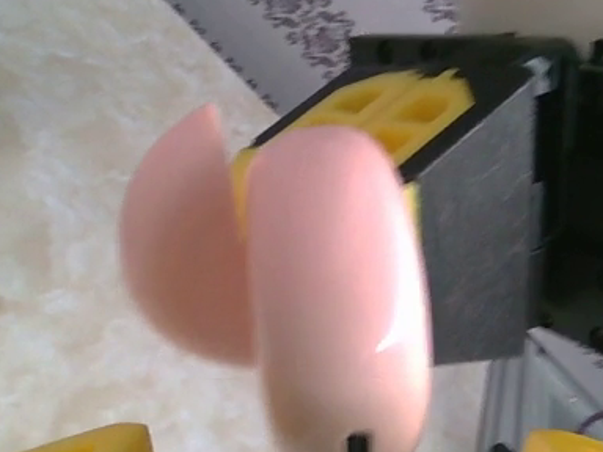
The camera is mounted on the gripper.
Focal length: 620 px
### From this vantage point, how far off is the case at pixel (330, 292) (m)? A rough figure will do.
I'd say 0.07 metres.

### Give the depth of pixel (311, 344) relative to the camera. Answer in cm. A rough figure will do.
I'd say 7 centimetres.

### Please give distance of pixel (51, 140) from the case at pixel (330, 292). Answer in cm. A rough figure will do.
About 41 centimetres, straight-line.

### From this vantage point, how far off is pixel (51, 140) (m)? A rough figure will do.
It's roughly 0.44 metres from the lens.

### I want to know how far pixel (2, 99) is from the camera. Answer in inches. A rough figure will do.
I'd say 17 inches.

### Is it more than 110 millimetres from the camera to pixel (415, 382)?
No

